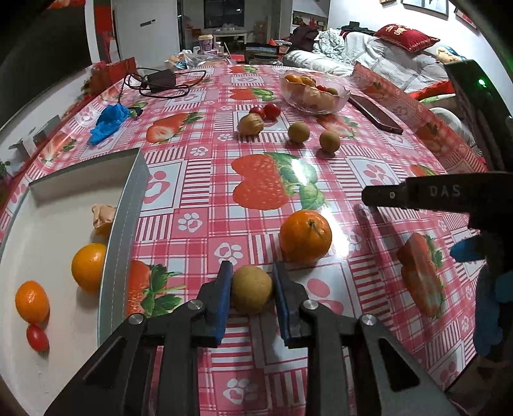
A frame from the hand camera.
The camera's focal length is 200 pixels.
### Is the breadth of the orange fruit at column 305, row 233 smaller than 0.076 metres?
Yes

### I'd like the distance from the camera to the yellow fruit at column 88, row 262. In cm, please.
8.9 centimetres

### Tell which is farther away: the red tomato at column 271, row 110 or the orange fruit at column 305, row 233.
The red tomato

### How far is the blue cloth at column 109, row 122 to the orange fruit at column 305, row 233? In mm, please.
360 millimetres

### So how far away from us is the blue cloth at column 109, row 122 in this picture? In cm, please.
24.9 centimetres

